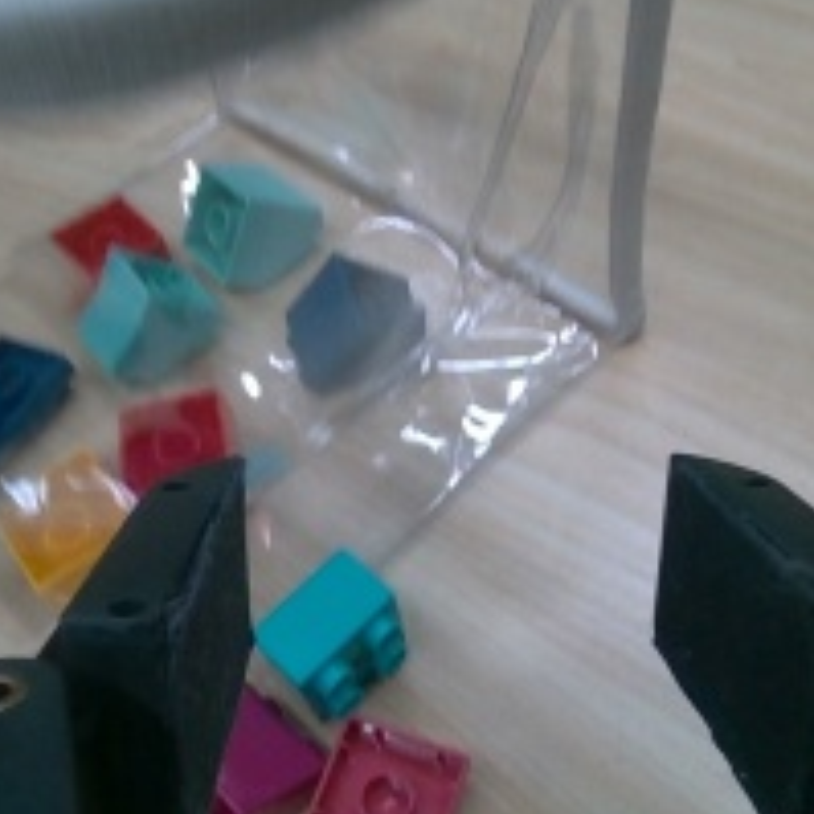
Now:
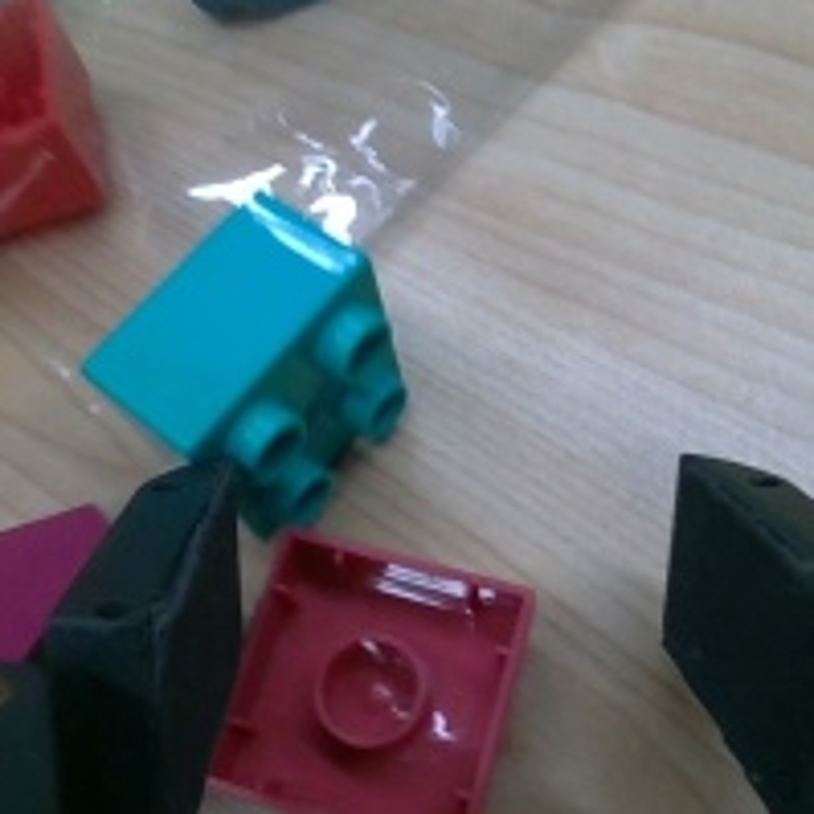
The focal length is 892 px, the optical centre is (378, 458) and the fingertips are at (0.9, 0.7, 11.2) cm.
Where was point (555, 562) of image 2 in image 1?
[486, 738]
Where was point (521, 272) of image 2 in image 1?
[477, 572]
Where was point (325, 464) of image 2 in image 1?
[359, 686]
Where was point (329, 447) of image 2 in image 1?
[363, 677]
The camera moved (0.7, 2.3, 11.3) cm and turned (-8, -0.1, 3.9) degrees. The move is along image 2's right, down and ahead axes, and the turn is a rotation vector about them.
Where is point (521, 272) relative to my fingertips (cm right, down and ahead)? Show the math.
Match in image 1: (477, 572)
Lens distortion: small
Corrected for the turn = (477, 572) rotated by (8, 0.1, -3.9) degrees = (481, 440)
Disparity in y = 440 - 272 = 168 px
Pixels from centre = 440 - 458 = -18 px
Depth = (focal length · move down - pixels from centre · move ahead) / disparity = (892 · 2.3 - (-18) · 11.3) / 168 = (2051.6 - (-203.4)) / 168 = 2255 / 168 = 13.4 cm
Right of the camera = (x - centre x) · depth / focal length = (521 - 378) · 13.4 / 892 = 2.1 cm
Down from the camera = (y - centre y) · depth / focal length = (272 - 458) · 13.4 / 892 = -2.8 cm
Offset = (right, down, depth) - fingertips = (2.1, -2.8, 13.4) - (0.9, 0.7, 11.2) = (1.2, -3.5, 2.2) cm
Between the fingers? no
